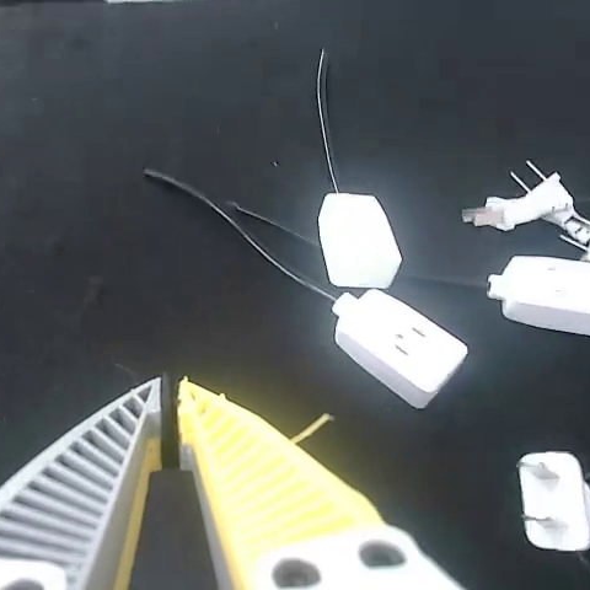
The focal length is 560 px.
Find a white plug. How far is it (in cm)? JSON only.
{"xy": [553, 294], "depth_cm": 24.8}
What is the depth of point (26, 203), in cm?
28.7
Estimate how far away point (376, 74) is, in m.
0.36
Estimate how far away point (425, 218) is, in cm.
29.2
